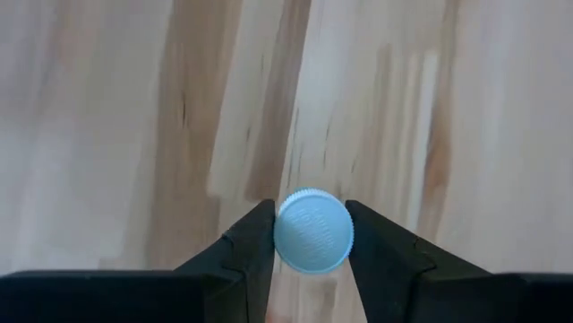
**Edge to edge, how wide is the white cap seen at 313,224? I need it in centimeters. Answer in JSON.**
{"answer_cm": 2.5}

